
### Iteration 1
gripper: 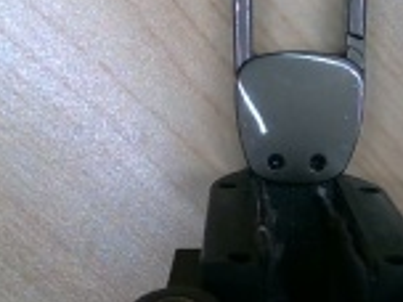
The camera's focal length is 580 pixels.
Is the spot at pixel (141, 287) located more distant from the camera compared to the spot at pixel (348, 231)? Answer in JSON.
{"estimate": true}
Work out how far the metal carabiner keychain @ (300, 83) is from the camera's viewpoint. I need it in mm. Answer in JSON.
{"estimate_mm": 81}
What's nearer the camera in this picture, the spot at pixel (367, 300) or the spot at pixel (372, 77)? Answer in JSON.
{"estimate": "spot at pixel (367, 300)"}

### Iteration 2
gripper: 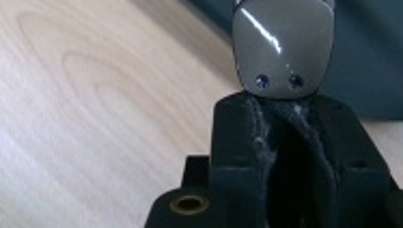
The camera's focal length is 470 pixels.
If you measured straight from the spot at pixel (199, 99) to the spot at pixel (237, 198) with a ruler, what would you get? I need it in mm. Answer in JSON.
{"estimate_mm": 150}
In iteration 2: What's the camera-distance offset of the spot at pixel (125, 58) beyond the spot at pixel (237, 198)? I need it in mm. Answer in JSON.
{"estimate_mm": 152}
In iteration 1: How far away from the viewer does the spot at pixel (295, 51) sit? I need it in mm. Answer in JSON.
{"estimate_mm": 82}
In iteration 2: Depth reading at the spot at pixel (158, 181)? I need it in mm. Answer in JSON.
{"estimate_mm": 225}
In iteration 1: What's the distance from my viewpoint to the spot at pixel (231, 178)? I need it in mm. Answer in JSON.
{"estimate_mm": 93}
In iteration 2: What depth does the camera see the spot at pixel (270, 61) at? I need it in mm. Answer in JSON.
{"estimate_mm": 90}
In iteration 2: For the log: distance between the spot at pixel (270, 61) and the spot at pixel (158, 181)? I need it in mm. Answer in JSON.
{"estimate_mm": 146}
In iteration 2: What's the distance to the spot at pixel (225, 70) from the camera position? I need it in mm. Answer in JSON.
{"estimate_mm": 226}
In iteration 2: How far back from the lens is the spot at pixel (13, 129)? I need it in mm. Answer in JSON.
{"estimate_mm": 231}
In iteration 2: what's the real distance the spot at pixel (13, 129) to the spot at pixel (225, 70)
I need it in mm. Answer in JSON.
{"estimate_mm": 105}
